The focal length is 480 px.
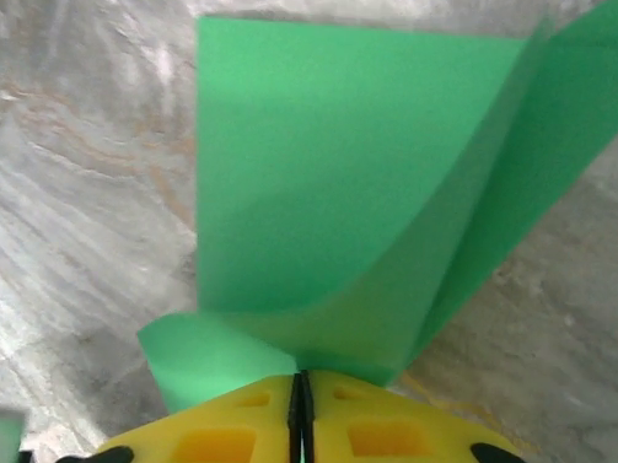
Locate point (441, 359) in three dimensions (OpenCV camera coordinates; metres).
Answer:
(0.024, 0.023, 0.090)

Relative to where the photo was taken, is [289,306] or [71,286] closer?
[289,306]

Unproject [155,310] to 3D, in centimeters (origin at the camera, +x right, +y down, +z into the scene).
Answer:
(-4.6, 2.3, 14.2)

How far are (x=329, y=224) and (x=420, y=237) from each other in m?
0.019

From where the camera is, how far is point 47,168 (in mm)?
156

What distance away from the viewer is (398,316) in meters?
0.090

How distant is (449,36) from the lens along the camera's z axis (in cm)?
7.1

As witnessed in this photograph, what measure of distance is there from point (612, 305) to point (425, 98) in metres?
0.041

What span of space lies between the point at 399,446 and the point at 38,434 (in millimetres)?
238

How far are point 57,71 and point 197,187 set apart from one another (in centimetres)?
6.3

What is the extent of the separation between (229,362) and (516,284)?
3.01 inches

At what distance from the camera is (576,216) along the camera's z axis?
69 millimetres

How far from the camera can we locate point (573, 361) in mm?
76

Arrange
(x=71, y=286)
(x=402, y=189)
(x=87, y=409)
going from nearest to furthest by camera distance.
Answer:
(x=402, y=189) → (x=71, y=286) → (x=87, y=409)

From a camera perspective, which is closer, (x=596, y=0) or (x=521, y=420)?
(x=596, y=0)

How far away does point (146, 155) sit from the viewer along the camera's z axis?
0.123 metres

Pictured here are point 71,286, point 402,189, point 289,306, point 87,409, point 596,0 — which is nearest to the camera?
point 596,0

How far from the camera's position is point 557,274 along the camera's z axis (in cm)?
7.3

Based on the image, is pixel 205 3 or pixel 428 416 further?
pixel 205 3

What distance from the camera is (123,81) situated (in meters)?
0.119

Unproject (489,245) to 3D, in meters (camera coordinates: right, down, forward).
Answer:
(0.029, 0.002, 0.077)

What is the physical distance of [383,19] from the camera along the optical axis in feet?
0.251
